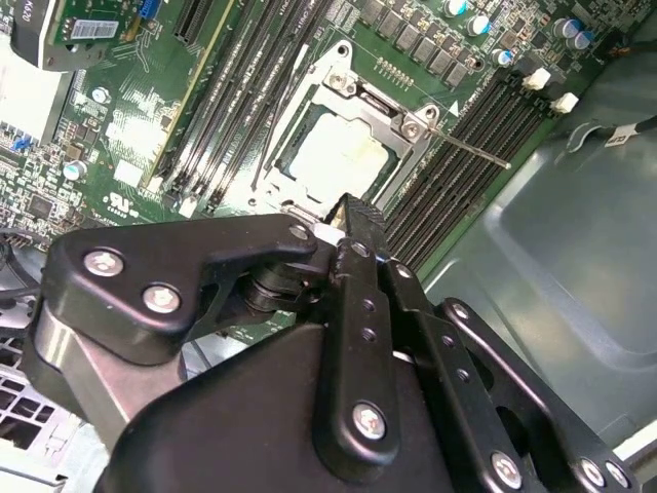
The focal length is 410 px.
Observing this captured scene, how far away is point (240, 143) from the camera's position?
219 millimetres

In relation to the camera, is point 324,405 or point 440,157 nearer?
point 324,405

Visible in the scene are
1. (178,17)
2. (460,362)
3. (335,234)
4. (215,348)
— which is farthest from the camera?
(215,348)

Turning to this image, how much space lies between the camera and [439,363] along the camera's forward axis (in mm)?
88

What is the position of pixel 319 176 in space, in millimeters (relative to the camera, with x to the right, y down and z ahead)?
(-4, -37, 224)

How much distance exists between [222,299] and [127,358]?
32mm

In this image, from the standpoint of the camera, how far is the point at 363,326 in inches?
3.48

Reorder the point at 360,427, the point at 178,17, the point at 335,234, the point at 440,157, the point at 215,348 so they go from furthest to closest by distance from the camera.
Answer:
the point at 215,348, the point at 440,157, the point at 178,17, the point at 335,234, the point at 360,427

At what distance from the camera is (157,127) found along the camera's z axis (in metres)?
0.216

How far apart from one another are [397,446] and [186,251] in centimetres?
5.6

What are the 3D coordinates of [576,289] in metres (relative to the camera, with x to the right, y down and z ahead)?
(0.104, 0.019, 0.169)

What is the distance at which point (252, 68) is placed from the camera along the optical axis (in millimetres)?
202

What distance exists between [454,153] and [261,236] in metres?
0.159

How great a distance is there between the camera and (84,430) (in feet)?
0.667

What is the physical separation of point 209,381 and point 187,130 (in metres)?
0.177

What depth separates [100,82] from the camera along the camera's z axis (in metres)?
0.205

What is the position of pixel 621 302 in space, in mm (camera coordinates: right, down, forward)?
(109, 22, 148)

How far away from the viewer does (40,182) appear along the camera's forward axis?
227mm

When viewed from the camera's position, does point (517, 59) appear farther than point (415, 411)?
Yes

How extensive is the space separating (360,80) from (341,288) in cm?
14.1

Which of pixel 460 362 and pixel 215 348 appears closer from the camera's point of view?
pixel 460 362

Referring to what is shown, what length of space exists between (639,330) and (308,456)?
13.2cm

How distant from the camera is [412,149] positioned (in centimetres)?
22.5
